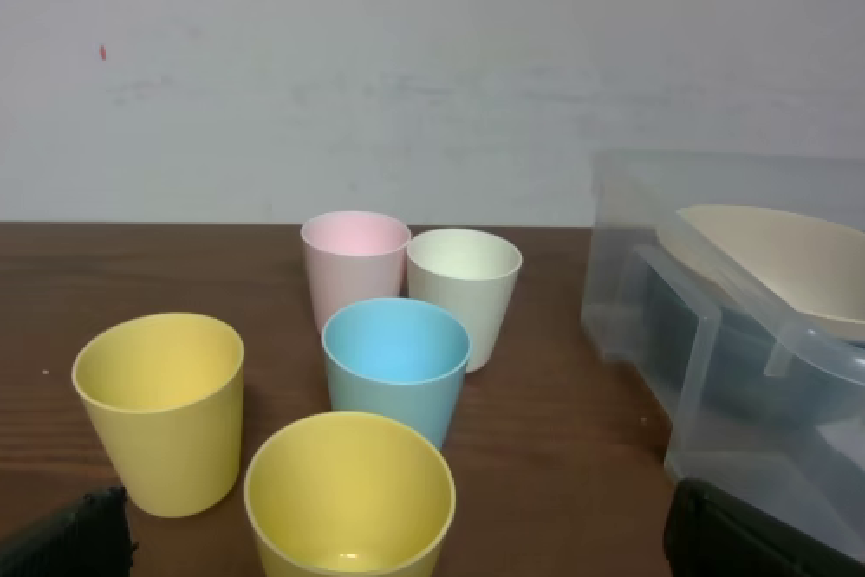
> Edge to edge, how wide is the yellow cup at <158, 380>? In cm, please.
Close to 6.4 centimetres.
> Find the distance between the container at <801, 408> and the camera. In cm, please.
23.5 centimetres or so.
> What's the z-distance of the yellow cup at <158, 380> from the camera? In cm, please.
I'd say 29.4 centimetres.
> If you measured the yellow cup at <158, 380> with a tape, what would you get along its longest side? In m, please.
It measures roughly 0.100 metres.
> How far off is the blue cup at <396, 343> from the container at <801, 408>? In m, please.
It's about 0.192 metres.
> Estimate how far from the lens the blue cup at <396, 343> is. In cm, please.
It's roughly 32.2 centimetres from the lens.
